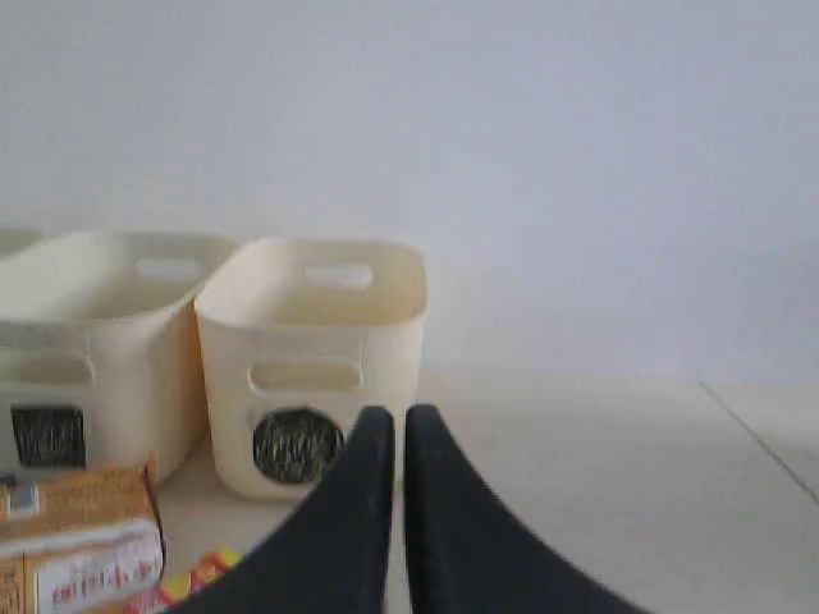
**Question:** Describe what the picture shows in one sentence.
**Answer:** Cream-coloured plastic bins with dark labels stand on a pale surface against a plain wall, with some packaged items at the lower left and dark gripper fingers in the foreground.

**Question:** Along the approach direction, how far must the gripper still advance to reach the circle bin at [312, 357]? Answer in a sentence.
**Answer:** In the gripper's forward direction, the gap from the tips to the circle bin at [312, 357] measures 29.0 cm.

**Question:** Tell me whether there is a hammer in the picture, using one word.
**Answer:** No

**Question:** how far do the fingers have to go forward to get to the square bin at [90, 347]
Answer in a sentence.
**Answer:** Along the tool axis, the square bin at [90, 347] sits beyond the tool tip by 28.6 cm.

**Question:** How far forward is the orange packet at [78, 537], measured from the fingertips along where the gripper points? Answer in a sentence.
**Answer:** Counting only the direction the gripper points, the orange packet at [78, 537] is ahead of the jaw tips by 19.0 cm.

**Question:** To point directly at the orange packet at [78, 537], which way does the arm need to shift in the wrist camera view, upward or downward? Answer in a sentence.
**Answer:** For the jaws to point directly at the orange packet at [78, 537], the camera frame direction is down.

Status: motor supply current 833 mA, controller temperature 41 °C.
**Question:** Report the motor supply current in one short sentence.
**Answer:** The motor supply current is 833 mA.

